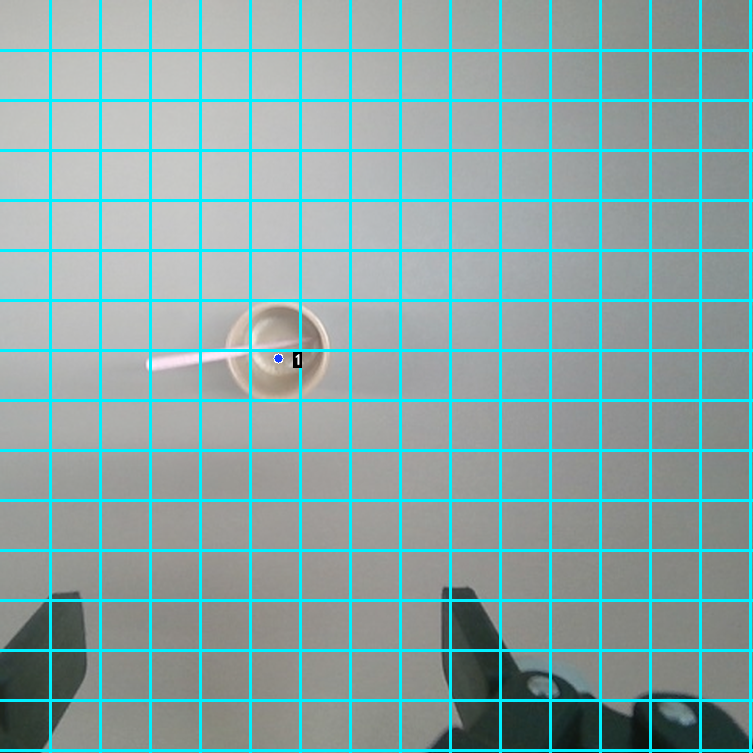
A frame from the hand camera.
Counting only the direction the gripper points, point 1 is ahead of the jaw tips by 430 millimeters.
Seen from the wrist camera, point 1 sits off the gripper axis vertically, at 30 millimeters up.
